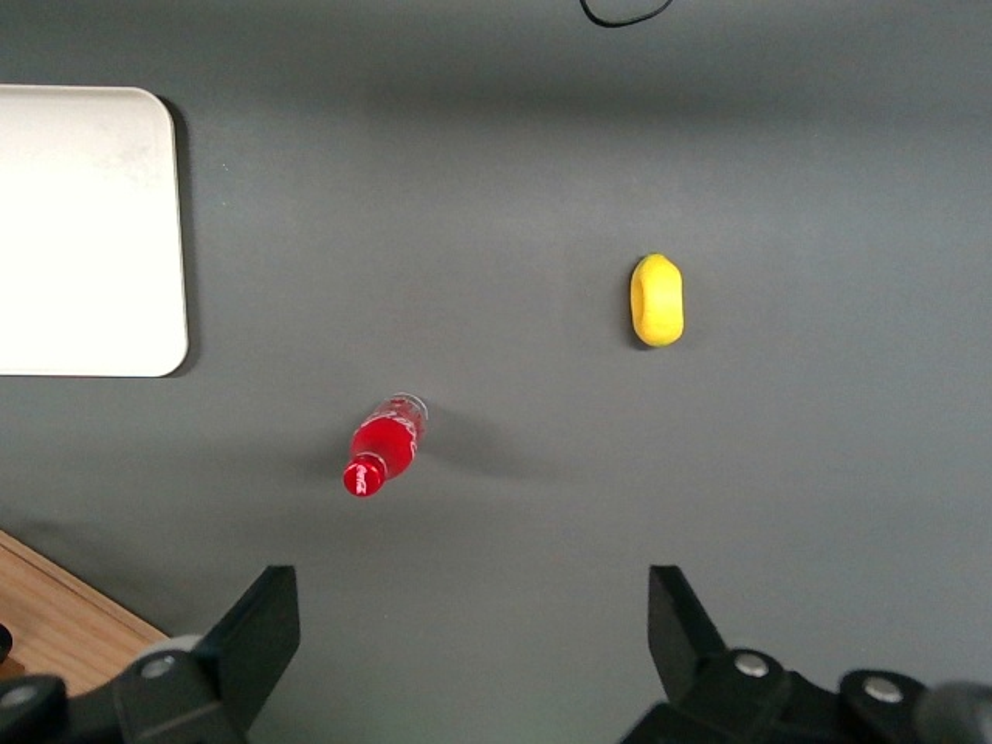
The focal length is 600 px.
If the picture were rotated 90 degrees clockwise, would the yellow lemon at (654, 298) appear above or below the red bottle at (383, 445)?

below

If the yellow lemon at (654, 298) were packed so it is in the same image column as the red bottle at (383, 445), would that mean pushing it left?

yes

